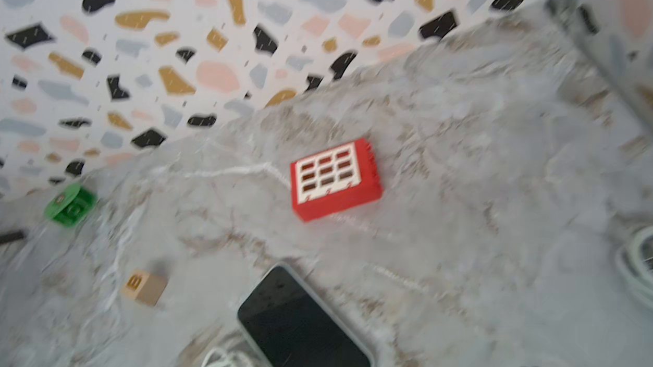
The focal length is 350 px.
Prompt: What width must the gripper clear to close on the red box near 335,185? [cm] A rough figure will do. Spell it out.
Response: Seven centimetres

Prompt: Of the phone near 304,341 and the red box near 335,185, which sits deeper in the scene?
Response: The red box

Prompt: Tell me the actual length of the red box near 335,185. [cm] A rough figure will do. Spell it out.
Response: Ten centimetres

